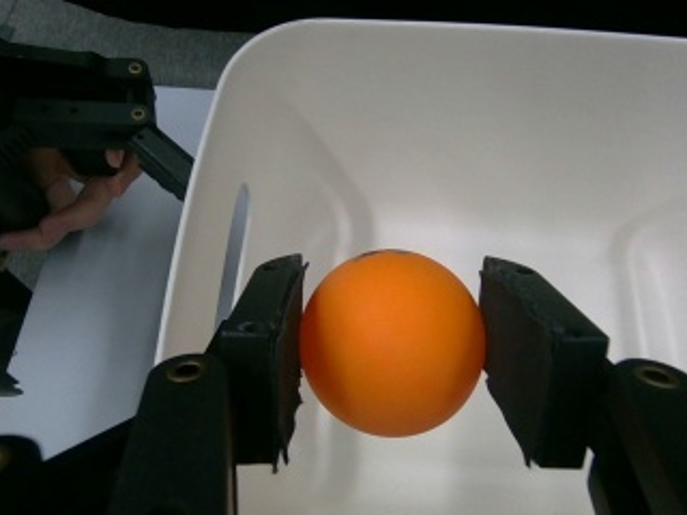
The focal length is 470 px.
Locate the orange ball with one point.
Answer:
[393,342]

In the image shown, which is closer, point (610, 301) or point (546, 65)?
point (546, 65)

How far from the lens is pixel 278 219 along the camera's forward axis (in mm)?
243

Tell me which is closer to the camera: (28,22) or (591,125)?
(591,125)

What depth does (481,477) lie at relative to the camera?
9.74 inches

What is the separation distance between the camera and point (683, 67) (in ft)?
0.61

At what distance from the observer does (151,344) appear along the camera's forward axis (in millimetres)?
278

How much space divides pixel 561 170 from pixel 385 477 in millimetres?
191

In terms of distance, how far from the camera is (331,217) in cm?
29.2

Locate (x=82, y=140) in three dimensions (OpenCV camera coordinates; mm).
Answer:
(-108, -48, 192)

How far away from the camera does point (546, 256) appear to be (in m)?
0.30

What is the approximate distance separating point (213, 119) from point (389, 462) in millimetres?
196

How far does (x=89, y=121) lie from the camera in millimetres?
184

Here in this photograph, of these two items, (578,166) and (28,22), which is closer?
(578,166)

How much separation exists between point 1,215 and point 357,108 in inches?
7.04

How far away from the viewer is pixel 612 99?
20.5cm

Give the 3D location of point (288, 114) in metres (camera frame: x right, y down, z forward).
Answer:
(-0.025, -0.065, 0.211)

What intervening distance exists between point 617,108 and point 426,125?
0.09 metres
